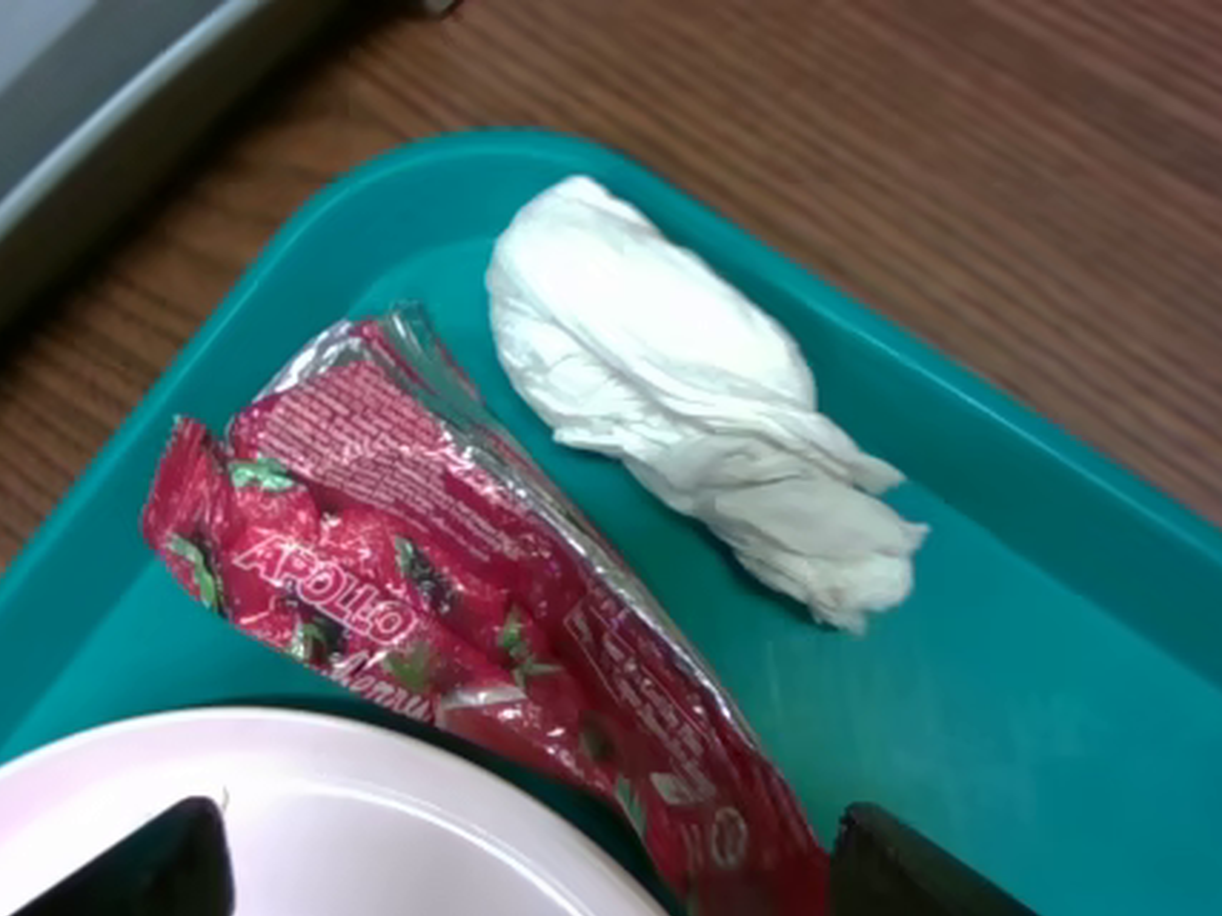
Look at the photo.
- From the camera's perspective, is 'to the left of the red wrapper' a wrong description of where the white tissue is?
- yes
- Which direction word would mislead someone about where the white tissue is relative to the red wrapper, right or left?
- left
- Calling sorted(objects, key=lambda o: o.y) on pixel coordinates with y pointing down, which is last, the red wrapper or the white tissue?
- the red wrapper
